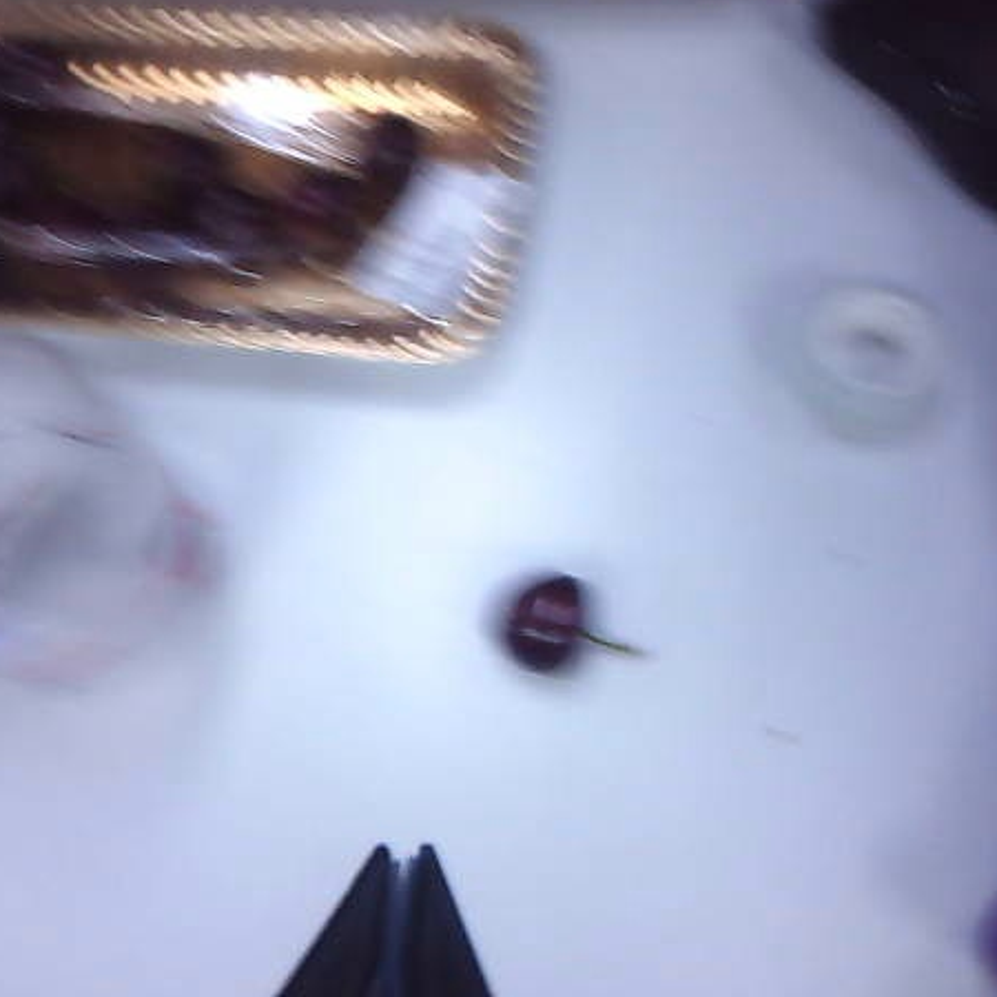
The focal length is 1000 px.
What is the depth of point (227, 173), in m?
0.345
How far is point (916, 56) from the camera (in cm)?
34.0
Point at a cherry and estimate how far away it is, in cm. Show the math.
Position in the image: (543, 630)
Edges: (560, 577), (575, 655)
Size in pixels = sqrt((575 - 560)**2 + (655 - 577)**2) = 79 px
Real size ~ 2.2 cm
Distance = focal length * real size / size in pixels = 1000 * 2.2 / 79 = 27.8 cm
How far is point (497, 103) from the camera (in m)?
0.352
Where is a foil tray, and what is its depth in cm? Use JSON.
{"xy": [176, 67], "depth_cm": 37.1}
